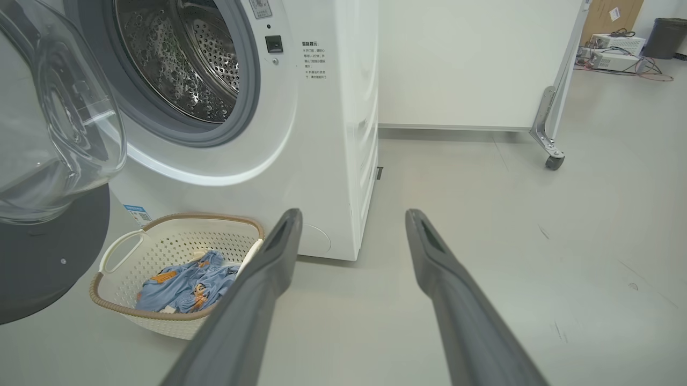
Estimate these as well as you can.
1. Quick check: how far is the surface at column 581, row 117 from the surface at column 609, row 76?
0.954 metres or so.
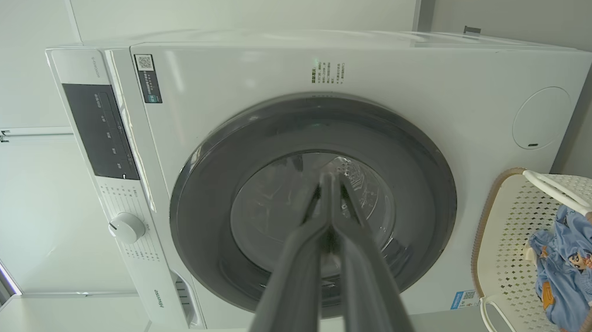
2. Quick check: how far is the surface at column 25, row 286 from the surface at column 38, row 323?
0.260 metres or so.
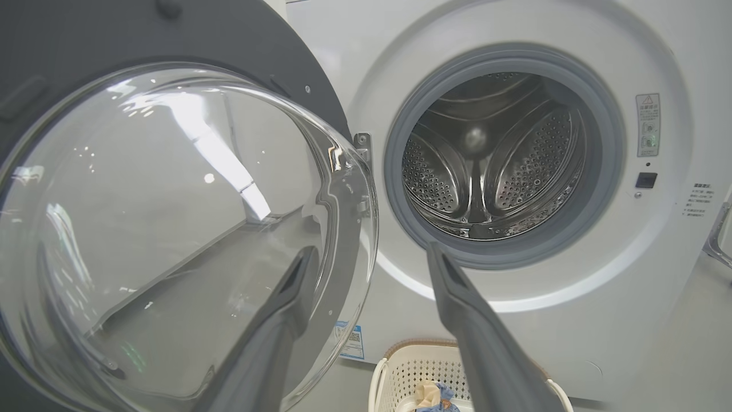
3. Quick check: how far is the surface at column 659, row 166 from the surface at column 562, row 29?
0.229 metres or so.
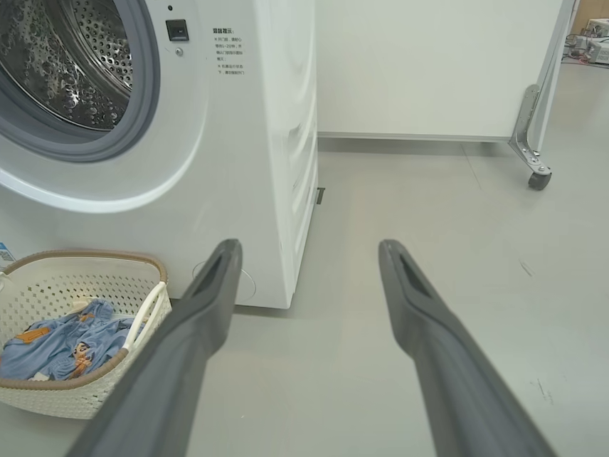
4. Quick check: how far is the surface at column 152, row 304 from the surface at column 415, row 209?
0.698 metres or so.
